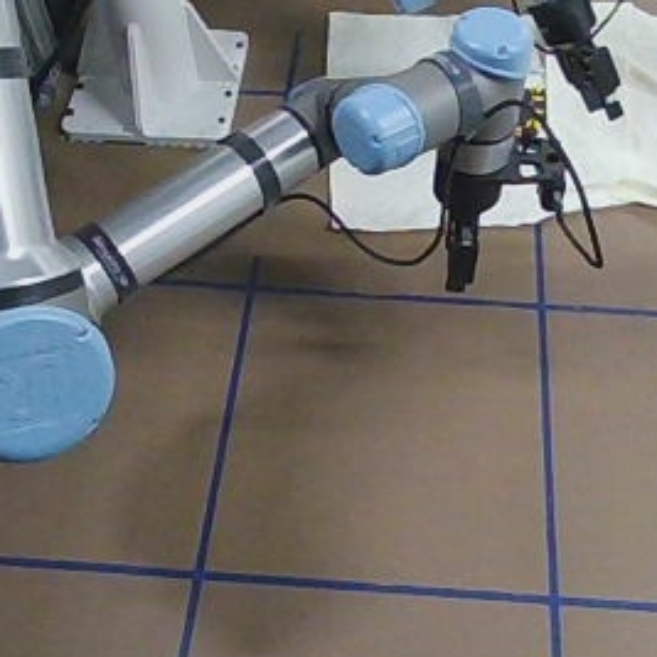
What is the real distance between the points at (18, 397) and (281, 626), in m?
0.484
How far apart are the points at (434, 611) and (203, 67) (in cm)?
91.6
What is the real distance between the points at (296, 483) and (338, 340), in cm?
20.9
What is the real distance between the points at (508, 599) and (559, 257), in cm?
50.0
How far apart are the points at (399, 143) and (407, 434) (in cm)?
44.8
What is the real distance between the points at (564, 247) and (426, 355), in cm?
27.1
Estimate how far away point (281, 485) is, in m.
1.084
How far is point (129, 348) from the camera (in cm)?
119.4
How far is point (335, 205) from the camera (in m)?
1.334
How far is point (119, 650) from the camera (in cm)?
97.4
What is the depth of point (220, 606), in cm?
100.2
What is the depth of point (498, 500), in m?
1.074
